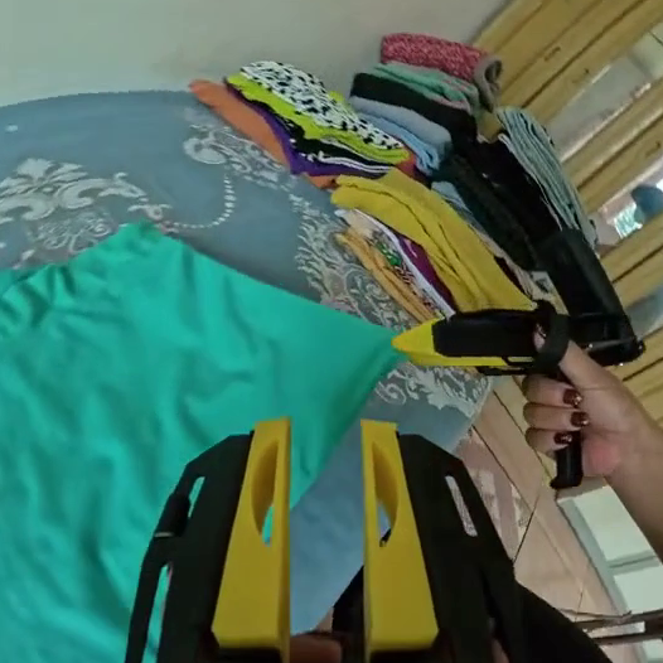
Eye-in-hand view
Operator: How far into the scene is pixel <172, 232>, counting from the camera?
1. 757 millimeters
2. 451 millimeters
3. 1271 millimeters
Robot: 1
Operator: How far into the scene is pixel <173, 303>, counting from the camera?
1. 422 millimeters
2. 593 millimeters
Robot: 2
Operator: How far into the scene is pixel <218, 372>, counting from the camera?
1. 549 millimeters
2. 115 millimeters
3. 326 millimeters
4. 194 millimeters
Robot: 1
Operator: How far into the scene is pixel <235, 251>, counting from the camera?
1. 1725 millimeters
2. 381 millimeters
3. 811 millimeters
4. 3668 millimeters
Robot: 3
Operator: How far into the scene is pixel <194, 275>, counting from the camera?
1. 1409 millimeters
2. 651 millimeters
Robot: 2
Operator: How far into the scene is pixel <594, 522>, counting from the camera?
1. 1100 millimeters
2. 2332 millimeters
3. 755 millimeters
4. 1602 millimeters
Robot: 2
